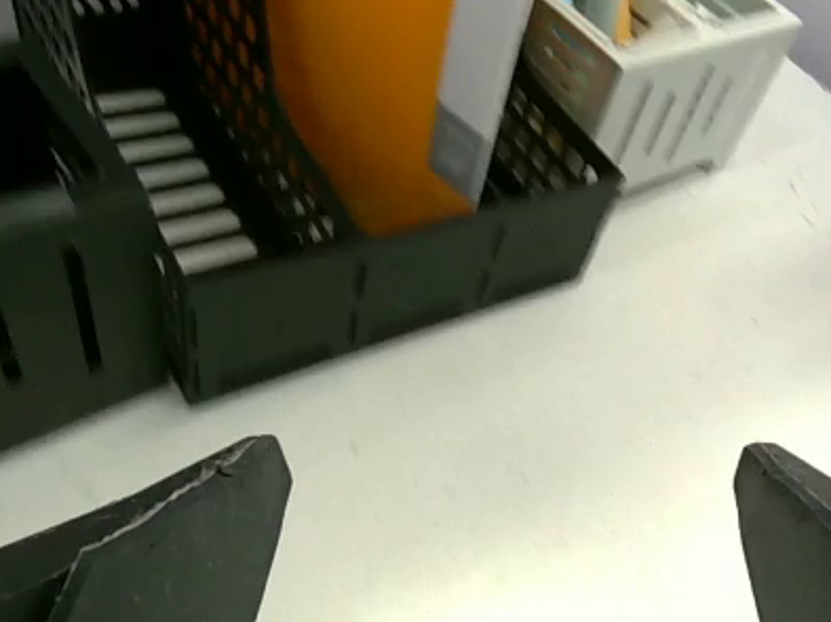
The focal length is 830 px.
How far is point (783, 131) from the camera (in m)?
0.731
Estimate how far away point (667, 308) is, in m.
0.547
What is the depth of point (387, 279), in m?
0.415
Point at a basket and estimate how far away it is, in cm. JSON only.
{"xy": [20, 325], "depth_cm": 30.9}
